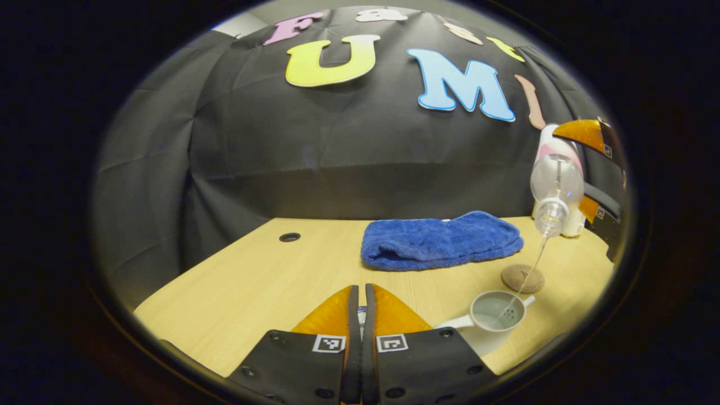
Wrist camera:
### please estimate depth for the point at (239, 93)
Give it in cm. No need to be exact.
~44 centimetres.

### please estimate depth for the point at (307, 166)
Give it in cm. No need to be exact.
~53 centimetres.

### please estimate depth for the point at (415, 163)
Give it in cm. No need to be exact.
~49 centimetres.

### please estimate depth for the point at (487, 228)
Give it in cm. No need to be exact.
~34 centimetres.

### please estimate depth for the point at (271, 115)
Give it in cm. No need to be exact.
~48 centimetres.

